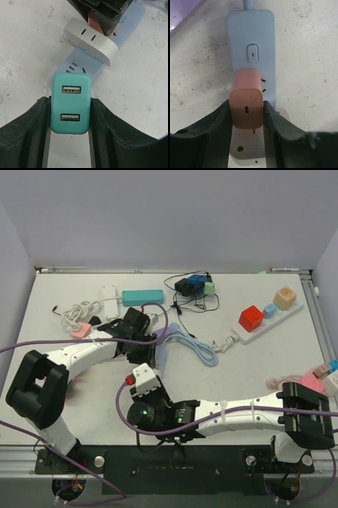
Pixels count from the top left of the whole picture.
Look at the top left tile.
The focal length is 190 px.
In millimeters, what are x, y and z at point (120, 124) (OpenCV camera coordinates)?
(17, 19, 95)

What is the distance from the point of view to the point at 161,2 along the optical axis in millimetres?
340

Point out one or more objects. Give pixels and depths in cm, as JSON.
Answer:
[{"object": "teal plug", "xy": [70, 104], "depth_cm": 12.9}]

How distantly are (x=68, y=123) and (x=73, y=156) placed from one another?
144mm

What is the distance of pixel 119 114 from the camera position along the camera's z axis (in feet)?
0.925

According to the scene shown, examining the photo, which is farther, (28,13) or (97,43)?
(28,13)

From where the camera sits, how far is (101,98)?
281 mm

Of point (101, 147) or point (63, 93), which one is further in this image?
point (63, 93)

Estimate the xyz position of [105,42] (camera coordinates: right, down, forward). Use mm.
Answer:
(22, -43, 200)

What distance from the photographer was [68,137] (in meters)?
0.259

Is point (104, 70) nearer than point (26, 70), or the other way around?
point (26, 70)

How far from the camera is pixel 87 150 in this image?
26.2cm

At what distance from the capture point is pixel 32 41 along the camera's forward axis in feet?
0.900

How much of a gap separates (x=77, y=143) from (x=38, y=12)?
7.82 inches

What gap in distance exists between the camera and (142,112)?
0.952 feet

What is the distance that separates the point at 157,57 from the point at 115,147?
27.6 centimetres

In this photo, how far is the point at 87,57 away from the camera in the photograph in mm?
238
